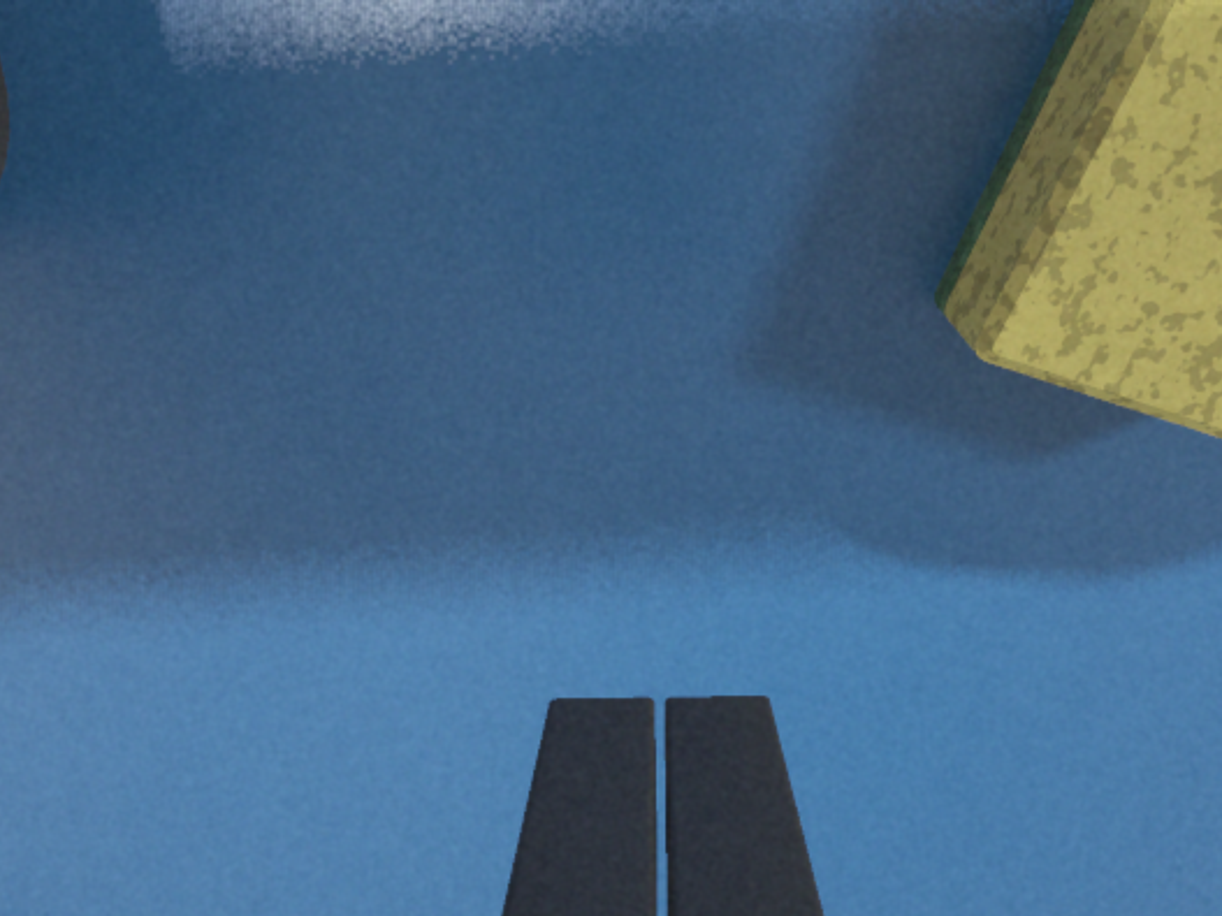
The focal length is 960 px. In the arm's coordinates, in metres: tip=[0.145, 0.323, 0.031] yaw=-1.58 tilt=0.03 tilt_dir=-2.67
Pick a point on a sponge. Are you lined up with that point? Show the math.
Sponge: at (1202, 212)
Where the gripper would land: (648, 367)
Gap right in the picture ~ 0.079 m
Gap up in the picture ~ 0.033 m
Picture right, in the arm's axes = (cos(yaw), sin(yaw)) = (cos(-1.58), sin(-1.58)) = (-0.009, -1.000)
Picture up, in the arm's axes = (-sin(yaw), cos(yaw)) = (1.000, -0.009)
Move = gap right * picture right + gap up * picture up = 0.079 * (-0.009, -1.000) + 0.033 * (1.000, -0.009) = (0.032, -0.079) m
Goal = tip + move = (0.145, 0.323) + (0.032, -0.079) = (0.177, 0.244) m
Length of the move = sqrt(0.032**2 + (-0.079)**2) = 0.085 m
Lined up (within 0.02 m)? 0.085 >= 0.02, so no
